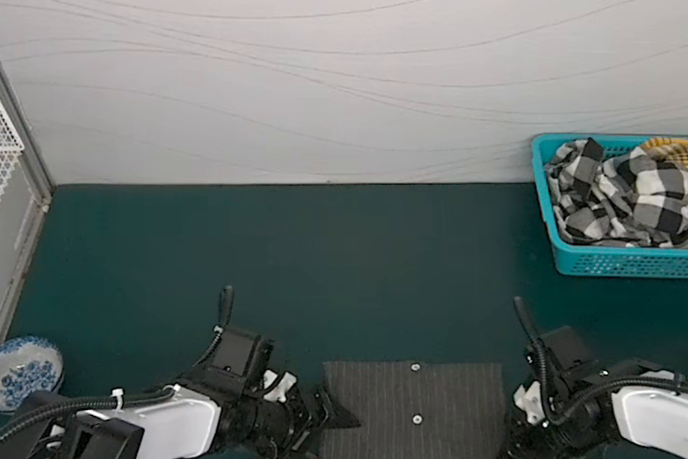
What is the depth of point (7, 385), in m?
0.97
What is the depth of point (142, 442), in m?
0.51
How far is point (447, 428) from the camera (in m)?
0.92
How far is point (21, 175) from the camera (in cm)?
121.8
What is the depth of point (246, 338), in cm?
78.9
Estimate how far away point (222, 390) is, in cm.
77.7
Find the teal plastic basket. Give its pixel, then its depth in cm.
(572, 260), 107.0 cm
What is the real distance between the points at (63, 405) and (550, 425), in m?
0.53
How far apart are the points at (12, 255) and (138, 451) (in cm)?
82.5
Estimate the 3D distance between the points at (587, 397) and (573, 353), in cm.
10.9
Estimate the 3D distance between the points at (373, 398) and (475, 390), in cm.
14.2
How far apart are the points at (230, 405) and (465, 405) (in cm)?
37.5
